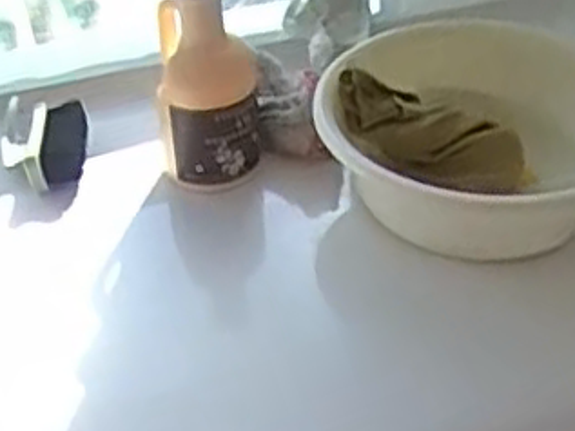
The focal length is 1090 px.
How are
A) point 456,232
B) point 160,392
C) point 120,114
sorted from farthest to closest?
point 120,114 > point 160,392 > point 456,232

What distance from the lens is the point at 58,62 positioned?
1102mm

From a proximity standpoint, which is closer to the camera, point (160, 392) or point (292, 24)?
point (160, 392)

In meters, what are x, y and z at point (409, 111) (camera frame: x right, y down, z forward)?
(0.087, -0.074, 0.779)

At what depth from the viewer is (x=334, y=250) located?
33.52 inches

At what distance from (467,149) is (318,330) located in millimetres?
195

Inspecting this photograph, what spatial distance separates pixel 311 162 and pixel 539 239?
0.634 feet

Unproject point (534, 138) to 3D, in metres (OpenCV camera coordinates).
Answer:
(0.173, -0.054, 0.771)

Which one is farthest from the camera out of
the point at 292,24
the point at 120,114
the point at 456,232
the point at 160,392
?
the point at 292,24

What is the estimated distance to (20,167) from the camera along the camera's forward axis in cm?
80.5

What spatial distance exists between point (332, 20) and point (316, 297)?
256 millimetres

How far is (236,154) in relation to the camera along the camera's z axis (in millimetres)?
785

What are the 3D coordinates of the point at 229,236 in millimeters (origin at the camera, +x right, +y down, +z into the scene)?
(-46, 16, 857)

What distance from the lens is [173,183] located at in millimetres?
810

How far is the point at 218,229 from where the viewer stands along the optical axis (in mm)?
852

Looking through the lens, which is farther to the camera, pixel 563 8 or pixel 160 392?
pixel 563 8

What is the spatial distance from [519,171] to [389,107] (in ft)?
0.333

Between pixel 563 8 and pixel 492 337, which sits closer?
pixel 492 337

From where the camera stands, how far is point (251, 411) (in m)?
0.841

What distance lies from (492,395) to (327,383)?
13.2cm

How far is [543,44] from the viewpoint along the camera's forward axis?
0.808 metres

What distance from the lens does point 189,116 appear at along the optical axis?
767mm

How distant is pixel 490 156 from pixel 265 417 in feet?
0.887
